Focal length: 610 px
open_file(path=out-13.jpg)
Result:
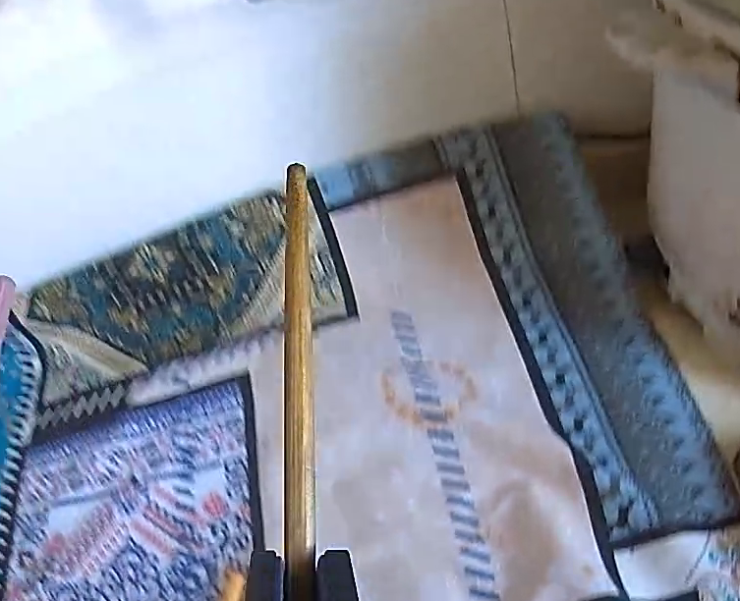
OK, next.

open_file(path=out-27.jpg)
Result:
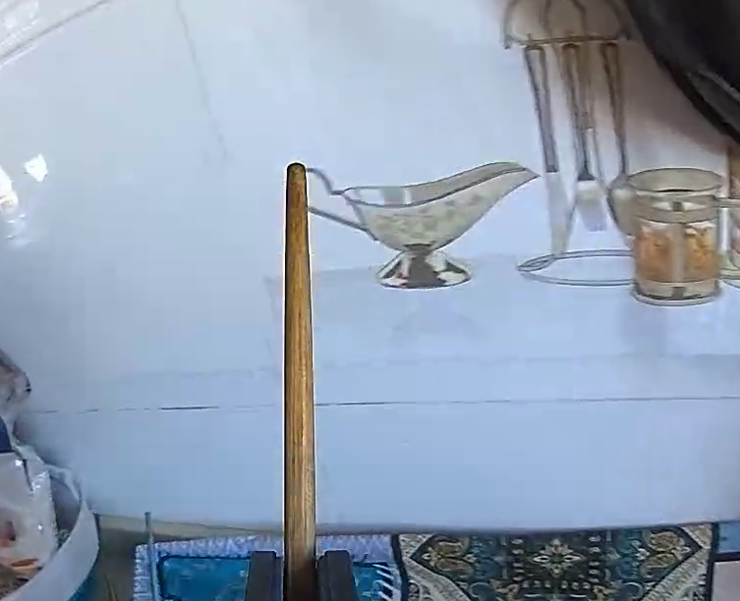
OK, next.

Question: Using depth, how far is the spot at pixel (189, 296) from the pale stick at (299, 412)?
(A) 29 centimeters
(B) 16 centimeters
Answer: A

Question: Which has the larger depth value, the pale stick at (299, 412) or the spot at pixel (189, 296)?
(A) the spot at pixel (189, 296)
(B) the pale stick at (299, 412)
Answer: A

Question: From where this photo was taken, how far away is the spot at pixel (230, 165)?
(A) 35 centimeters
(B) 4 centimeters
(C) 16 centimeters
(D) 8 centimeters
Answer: A

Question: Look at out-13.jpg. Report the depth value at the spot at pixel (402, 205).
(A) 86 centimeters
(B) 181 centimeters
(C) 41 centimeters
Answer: C

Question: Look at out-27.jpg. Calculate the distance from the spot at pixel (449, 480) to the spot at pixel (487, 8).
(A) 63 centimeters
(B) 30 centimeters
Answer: B

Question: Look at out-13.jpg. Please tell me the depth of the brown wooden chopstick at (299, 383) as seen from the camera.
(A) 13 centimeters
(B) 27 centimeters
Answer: A

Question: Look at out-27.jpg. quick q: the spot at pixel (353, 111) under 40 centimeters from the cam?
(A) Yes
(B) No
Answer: A

